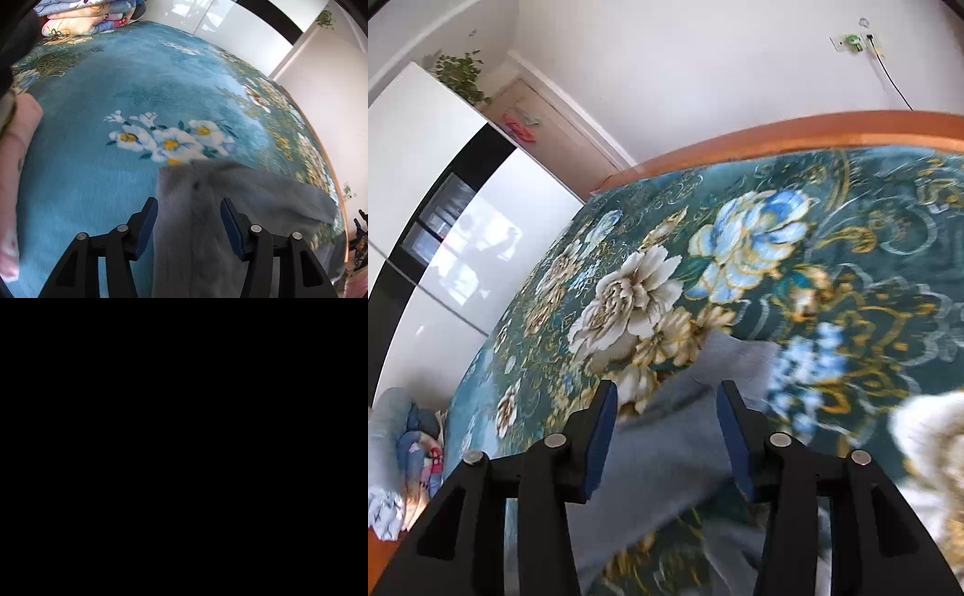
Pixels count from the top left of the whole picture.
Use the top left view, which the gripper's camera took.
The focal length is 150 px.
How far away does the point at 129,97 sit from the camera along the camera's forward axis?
24.2 centimetres

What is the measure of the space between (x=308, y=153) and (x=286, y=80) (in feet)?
9.338

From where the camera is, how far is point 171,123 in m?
0.241

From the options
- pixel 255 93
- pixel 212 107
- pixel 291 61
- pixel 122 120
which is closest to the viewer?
pixel 122 120

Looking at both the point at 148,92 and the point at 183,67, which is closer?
the point at 148,92

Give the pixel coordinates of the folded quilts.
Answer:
(85, 19)

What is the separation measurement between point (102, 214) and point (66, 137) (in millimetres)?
119

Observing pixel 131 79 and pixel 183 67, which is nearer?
pixel 131 79

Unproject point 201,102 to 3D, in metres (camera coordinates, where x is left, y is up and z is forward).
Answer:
(-0.039, 0.103, 0.312)

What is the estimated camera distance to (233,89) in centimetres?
44.9

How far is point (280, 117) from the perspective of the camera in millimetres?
510

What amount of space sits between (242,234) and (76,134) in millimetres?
220

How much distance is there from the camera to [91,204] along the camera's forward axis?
12.6 cm

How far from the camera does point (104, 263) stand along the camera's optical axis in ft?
0.312

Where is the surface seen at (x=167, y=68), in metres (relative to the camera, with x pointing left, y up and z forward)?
(0.047, 0.226, 0.360)

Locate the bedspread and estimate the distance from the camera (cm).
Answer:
(89, 184), 13.8 cm

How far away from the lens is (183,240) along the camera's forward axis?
12.2 centimetres

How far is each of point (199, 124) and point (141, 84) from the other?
15.0 cm

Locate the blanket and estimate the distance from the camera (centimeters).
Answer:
(89,160), 15.3 centimeters

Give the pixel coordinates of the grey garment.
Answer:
(196, 208)

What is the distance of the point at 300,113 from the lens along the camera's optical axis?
0.929 meters
